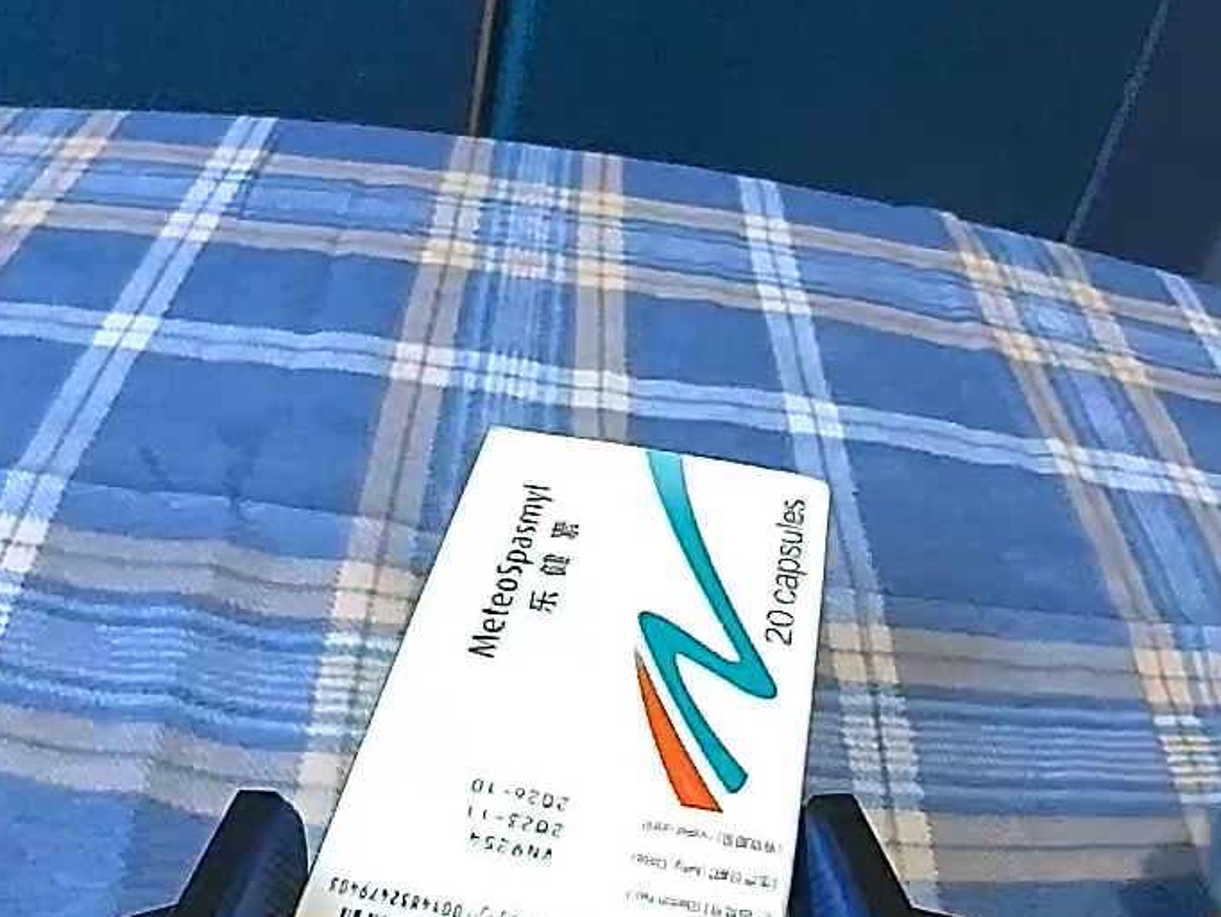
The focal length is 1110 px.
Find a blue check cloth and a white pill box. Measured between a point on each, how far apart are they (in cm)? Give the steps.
Blue check cloth: pixel (38, 529), depth ~ 18.3 cm
White pill box: pixel (545, 910), depth ~ 10.6 cm
Difference in the image plane ~ 9.9 cm
Depth difference = 18.3 - 10.6 = 7.7 cm
Straight-line distance = sqrt(difference in the image plane**2 + depth difference**2) = sqrt(9.9**2 + 7.7**2) = 12.5 cm
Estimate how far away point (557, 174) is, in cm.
30.5
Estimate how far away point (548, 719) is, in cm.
12.2
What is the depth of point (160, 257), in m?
0.251
